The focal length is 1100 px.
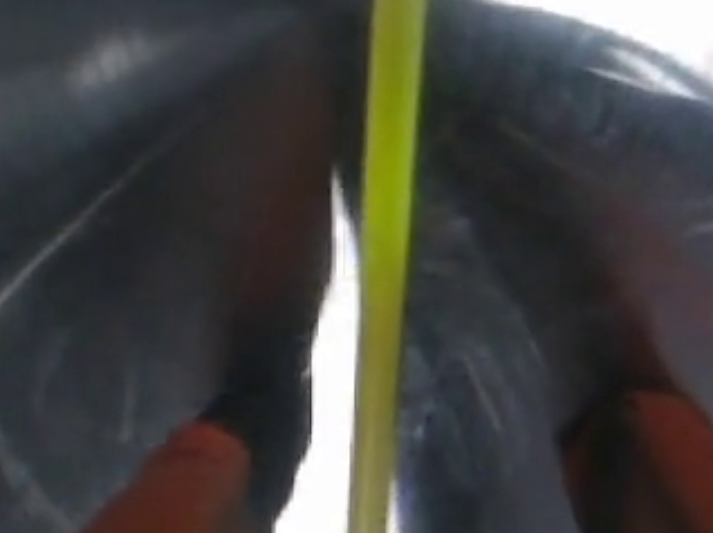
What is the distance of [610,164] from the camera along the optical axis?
0.317 feet

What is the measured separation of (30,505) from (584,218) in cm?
6.1

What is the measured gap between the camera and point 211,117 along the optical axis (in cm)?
9.6

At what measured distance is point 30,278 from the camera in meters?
0.104

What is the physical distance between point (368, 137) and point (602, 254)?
0.079 feet

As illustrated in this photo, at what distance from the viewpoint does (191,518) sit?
0.299 ft

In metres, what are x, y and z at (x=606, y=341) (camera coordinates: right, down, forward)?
(0.024, 0.007, 0.104)

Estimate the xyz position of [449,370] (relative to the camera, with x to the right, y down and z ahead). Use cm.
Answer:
(0.9, 1.0, 10.5)

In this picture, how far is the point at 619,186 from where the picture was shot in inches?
3.83

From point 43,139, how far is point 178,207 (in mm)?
13

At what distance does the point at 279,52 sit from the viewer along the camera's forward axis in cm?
9.4

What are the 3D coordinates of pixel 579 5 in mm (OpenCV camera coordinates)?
(19, -22, 91)

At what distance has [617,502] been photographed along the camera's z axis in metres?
0.109

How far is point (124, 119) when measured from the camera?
9.7 centimetres

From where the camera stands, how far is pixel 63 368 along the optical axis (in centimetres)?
10.8

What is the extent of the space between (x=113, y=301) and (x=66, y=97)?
0.019 meters

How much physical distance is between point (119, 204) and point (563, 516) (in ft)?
0.174

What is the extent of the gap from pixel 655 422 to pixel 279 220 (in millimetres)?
41
